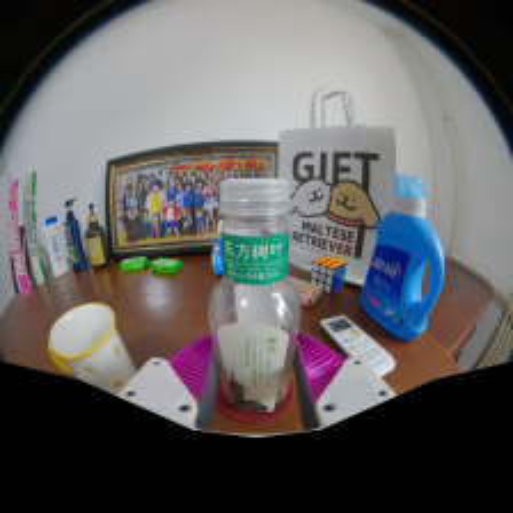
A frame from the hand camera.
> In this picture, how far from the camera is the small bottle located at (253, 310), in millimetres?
101 mm
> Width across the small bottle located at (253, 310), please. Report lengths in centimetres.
4.9 cm
